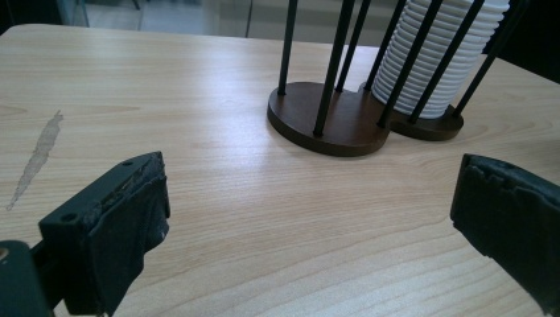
| proximity winner the pale scuff at 36,159 vs the point at 214,99 | the pale scuff at 36,159 |
| farther target (the point at 167,13, the point at 465,46) | the point at 167,13 |
| farther item, the point at 418,102 vs the point at 452,103 | the point at 452,103 |
| camera distance the point at 480,110 minus the point at 348,110 | 8.7cm |
